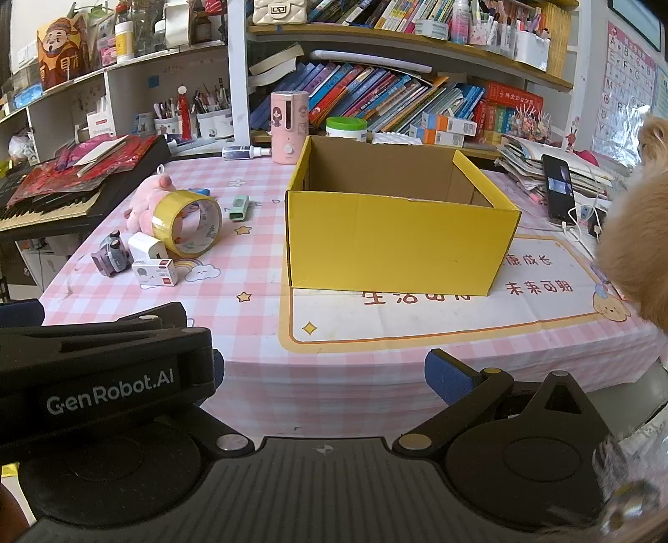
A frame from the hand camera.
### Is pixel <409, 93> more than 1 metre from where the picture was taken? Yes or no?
no

